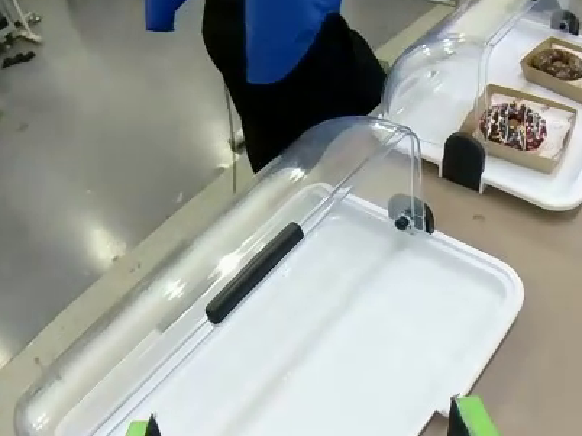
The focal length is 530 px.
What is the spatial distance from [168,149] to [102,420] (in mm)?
2168

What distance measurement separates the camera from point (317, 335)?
0.535 meters

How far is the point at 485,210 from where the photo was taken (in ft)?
2.021

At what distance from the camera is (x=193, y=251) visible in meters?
0.408

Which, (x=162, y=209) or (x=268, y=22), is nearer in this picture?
(x=268, y=22)

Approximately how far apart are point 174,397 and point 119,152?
2.123 m

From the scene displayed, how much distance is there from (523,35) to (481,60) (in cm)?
40.2

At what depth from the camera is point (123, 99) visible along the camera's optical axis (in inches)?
110.69

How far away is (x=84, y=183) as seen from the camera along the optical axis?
2.337 meters

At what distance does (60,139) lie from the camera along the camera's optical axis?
2653 mm

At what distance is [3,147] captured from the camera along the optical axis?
276.0 cm

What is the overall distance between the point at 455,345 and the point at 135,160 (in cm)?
212.1

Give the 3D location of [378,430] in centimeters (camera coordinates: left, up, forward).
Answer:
(-8.2, -19.5, 45.1)

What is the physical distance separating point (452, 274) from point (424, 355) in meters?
0.104

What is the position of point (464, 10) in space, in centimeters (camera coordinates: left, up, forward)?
(-22.1, 26.9, 61.6)

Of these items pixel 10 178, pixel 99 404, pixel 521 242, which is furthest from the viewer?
pixel 10 178

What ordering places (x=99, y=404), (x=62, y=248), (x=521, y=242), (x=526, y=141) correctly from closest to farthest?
(x=99, y=404) < (x=521, y=242) < (x=526, y=141) < (x=62, y=248)

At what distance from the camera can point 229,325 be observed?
56.4 centimetres

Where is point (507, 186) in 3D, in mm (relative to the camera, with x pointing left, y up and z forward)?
(-262, 42, 599)

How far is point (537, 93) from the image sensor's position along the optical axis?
0.749m

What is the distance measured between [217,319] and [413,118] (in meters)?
0.498

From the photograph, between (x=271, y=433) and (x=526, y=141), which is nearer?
(x=271, y=433)

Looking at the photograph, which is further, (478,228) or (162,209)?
(162,209)
